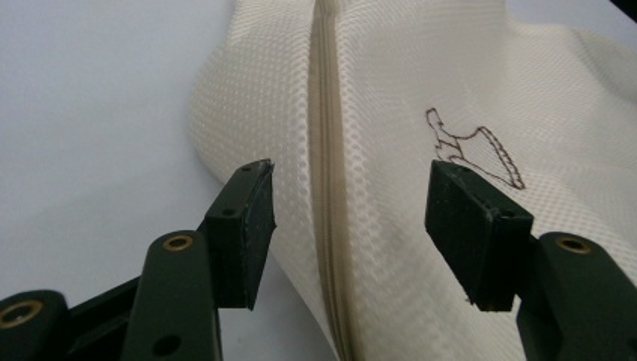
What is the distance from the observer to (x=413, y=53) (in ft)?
0.762

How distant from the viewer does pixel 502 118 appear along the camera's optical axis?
27.1 centimetres

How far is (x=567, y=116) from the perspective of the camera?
0.956ft

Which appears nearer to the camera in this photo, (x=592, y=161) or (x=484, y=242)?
(x=484, y=242)

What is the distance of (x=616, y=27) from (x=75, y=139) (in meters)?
0.585

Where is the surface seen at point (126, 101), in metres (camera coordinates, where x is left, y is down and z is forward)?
(0.113, -0.047, 0.190)

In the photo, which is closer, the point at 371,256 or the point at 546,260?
the point at 546,260

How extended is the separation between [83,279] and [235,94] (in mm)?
111

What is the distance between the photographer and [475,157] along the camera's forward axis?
239 millimetres

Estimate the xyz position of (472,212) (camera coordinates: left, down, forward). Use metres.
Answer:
(-0.038, 0.008, 0.081)

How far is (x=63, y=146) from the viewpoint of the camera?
170 millimetres

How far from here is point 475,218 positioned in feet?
0.260

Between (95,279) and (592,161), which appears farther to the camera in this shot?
(592,161)

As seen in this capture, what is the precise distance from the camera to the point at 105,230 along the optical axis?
158mm

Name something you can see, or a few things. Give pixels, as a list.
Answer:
- zipper (323, 187)

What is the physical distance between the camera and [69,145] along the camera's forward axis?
0.563 ft

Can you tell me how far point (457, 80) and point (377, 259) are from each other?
21.5 centimetres

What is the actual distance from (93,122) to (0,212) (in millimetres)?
60
